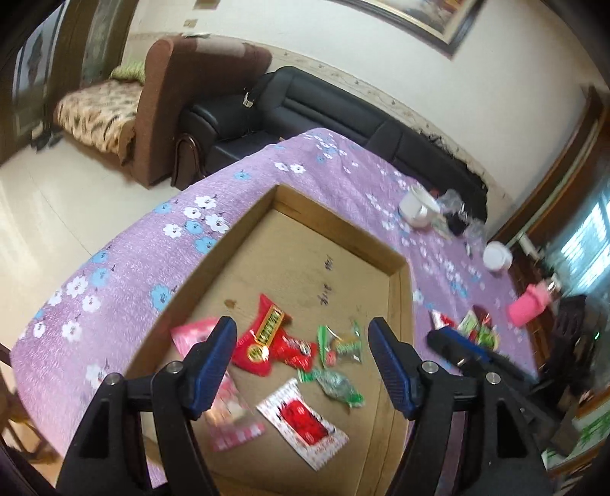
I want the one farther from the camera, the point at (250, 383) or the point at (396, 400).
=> From the camera's viewpoint, the farther of the point at (250, 383) and the point at (396, 400) is the point at (250, 383).
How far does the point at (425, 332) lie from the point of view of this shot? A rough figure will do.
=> The point at (425, 332) sits 0.28 metres from the camera.
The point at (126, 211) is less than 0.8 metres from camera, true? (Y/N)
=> N
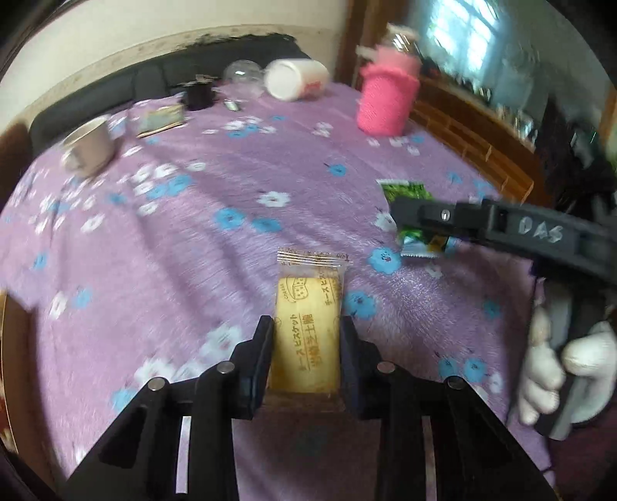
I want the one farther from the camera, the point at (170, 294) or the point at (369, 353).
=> From the camera's viewpoint, the farther of the point at (170, 294) and the point at (369, 353) is the point at (170, 294).
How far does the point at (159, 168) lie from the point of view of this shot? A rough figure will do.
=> The point at (159, 168) sits 0.20 metres from the camera.
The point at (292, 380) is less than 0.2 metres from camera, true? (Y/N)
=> Y
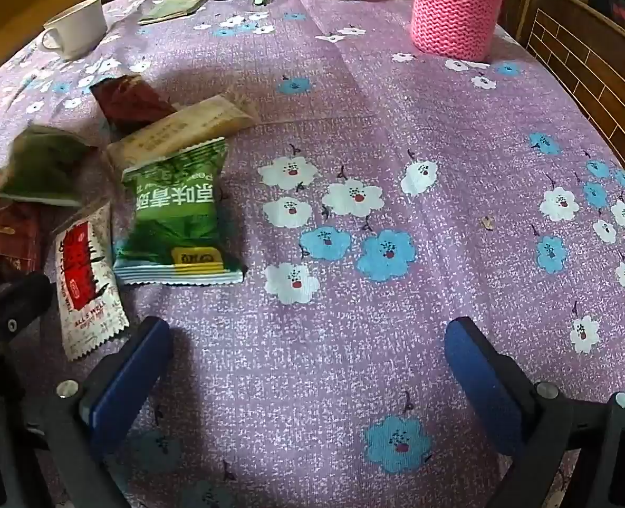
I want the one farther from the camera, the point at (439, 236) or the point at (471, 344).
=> From the camera's viewpoint, the farther of the point at (439, 236) and the point at (471, 344) is the point at (439, 236).
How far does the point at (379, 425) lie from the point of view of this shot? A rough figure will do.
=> The point at (379, 425) sits 0.10 metres from the camera.
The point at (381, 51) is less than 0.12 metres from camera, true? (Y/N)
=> N
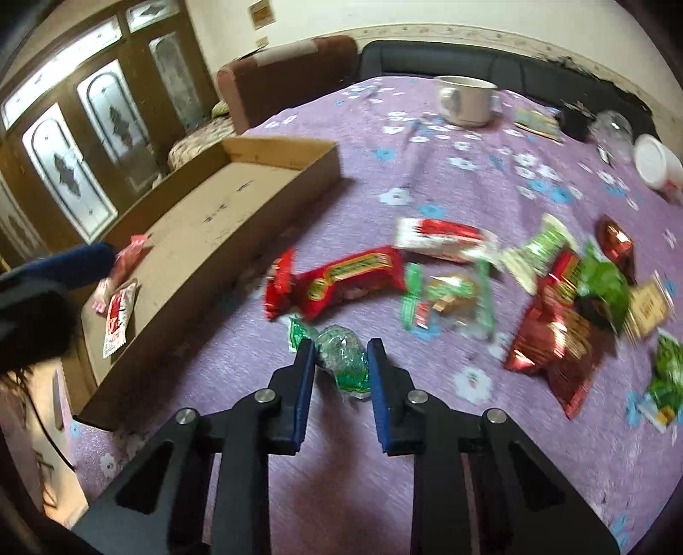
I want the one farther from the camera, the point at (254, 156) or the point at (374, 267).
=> From the camera's viewpoint, the farther of the point at (254, 156) and the point at (374, 267) is the point at (254, 156).
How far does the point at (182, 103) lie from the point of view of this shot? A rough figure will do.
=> The point at (182, 103) sits 2.07 metres from the camera.
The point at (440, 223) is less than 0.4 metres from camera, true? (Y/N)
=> Y
